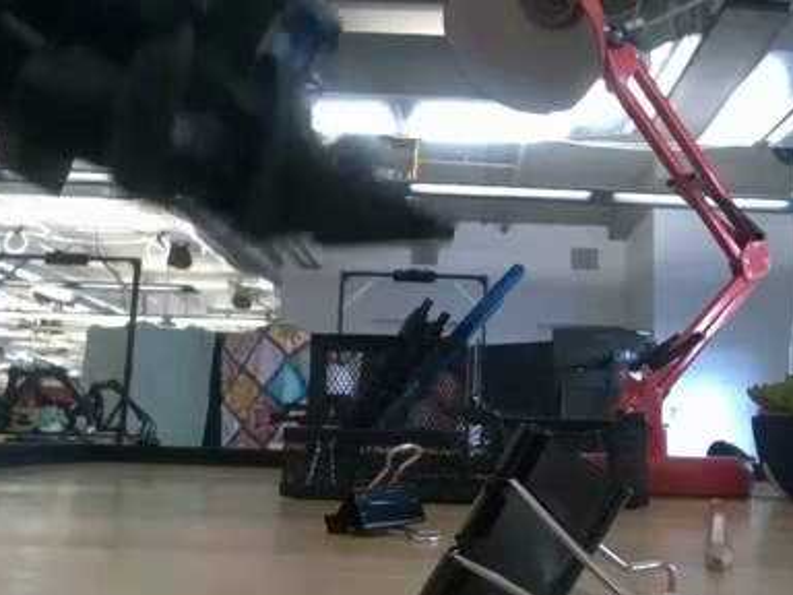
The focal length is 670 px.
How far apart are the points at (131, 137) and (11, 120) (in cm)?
14.3
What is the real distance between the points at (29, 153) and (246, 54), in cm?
12.6
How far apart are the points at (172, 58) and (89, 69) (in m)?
0.12
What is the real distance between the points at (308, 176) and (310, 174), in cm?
0.1
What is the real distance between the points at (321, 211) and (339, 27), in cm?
10.5
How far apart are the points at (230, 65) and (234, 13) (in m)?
0.06
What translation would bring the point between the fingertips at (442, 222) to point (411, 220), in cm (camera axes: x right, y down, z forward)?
-1.2, 0.3, -1.8
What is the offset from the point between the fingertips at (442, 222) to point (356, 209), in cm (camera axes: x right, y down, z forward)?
-3.5, -0.1, -2.0
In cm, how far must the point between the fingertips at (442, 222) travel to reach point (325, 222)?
5.2
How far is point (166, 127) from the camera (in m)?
0.22
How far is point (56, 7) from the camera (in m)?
0.32
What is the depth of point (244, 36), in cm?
28.4
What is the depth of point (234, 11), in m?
0.28
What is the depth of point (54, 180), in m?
0.34
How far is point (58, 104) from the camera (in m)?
0.30
